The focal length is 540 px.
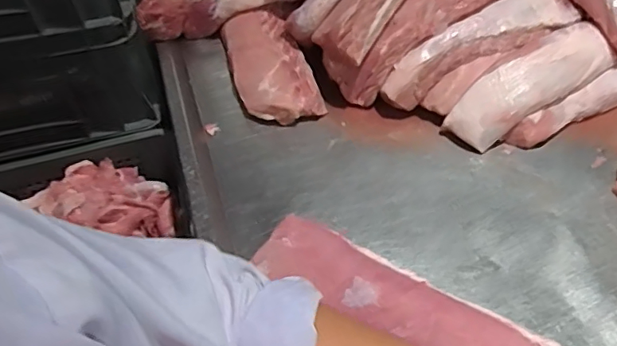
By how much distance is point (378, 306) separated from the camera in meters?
0.691

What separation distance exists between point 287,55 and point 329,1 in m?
0.130

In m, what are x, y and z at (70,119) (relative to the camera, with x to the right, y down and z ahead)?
(-0.429, -0.098, 1.018)

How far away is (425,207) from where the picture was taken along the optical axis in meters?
0.857

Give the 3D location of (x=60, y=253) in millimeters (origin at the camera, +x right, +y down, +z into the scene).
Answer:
(-129, 42, 299)

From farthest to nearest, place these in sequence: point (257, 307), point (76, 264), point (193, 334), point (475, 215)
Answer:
1. point (475, 215)
2. point (257, 307)
3. point (193, 334)
4. point (76, 264)

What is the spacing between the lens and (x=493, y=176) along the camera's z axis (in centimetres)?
89.3

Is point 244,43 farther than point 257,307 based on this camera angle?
Yes

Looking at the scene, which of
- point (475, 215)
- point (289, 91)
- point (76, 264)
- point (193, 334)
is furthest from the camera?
point (289, 91)

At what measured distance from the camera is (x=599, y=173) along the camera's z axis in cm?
89.5

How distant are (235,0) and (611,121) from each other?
2.519 feet

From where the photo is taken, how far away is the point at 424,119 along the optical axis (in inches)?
38.56

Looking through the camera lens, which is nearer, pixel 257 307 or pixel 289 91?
pixel 257 307

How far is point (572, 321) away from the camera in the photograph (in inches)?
28.87

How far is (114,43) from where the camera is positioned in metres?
0.918

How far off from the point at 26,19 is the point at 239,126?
1.179 ft

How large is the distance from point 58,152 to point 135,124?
0.146 m

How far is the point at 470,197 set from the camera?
86.5cm

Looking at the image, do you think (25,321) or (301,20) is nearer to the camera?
(25,321)

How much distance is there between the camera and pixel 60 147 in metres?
1.052

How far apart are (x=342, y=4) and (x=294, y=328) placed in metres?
0.687

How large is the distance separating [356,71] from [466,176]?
27.1 cm

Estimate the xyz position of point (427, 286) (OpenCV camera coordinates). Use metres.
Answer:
(0.159, 0.152, 0.712)
